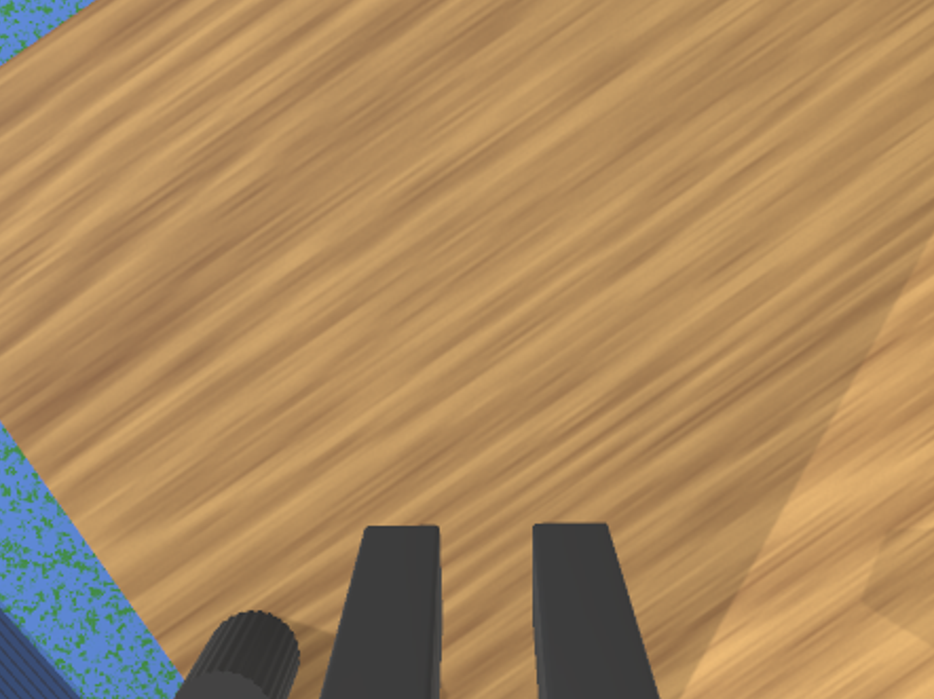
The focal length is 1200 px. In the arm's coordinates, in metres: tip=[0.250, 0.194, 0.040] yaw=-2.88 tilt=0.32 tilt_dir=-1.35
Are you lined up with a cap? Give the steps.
Cap: at (235, 693)
Spot straight below the gripper: (478, 444)
Error right in the image ≈ -0.040 m
Error up in the image ≈ -0.034 m
Image right, in the arm's axes = (cos(yaw), sin(yaw)) = (cos(-2.88), sin(-2.88)) = (-0.966, -0.259)
Image up, in the arm's axes = (-sin(yaw), cos(yaw)) = (0.259, -0.966)
Move = error right × image right + error up × image up = -0.040 × (-0.966, -0.259) + (-0.034) × (0.259, -0.966) = (0.030, 0.043) m
Target = tip + move = (0.250, 0.194) + (0.030, 0.043) = (0.280, 0.237) m
Distance to move = √(0.030² + 0.043²) = 0.052 m
Lined up (within 0.02 m)? 0.052 ≥ 0.02, so no
